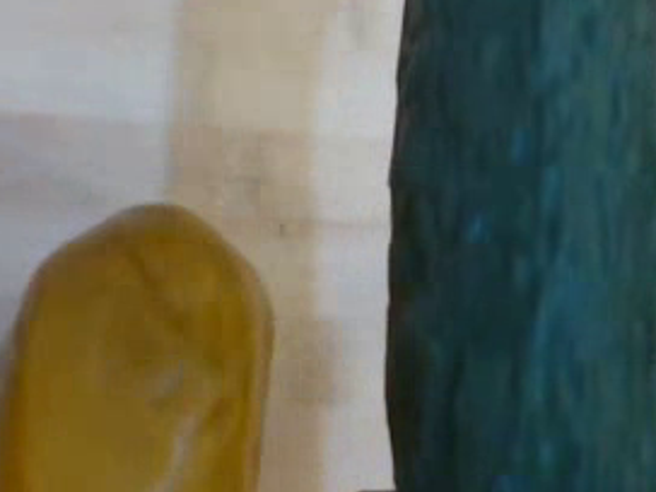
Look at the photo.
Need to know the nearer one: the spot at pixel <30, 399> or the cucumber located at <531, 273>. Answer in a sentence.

The cucumber located at <531, 273> is nearer.

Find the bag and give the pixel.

I don't see any bag in this image.

